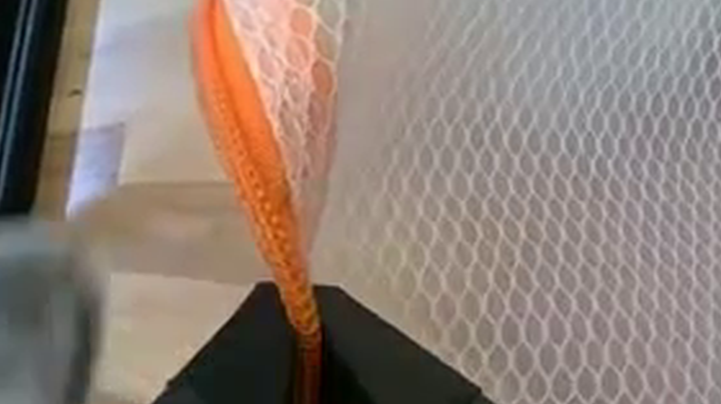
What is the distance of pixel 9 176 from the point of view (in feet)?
1.446

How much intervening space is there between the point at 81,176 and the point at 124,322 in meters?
0.091

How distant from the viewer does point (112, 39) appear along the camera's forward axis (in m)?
0.436

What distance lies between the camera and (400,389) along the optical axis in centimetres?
7.6

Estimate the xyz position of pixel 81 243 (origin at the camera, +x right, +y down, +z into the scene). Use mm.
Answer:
(-144, 21, 414)

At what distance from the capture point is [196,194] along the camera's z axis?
1.209 ft

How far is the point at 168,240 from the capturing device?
0.373m

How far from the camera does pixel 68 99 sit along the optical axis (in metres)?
0.451

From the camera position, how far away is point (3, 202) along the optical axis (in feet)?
1.429

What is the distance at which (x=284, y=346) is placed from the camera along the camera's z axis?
0.083 meters

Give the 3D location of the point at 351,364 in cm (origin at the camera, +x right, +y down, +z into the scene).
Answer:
(-0.1, 1.5, 8.0)

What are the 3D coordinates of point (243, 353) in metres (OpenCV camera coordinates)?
(-0.012, 0.015, 0.081)

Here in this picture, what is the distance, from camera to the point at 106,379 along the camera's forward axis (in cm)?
38.2
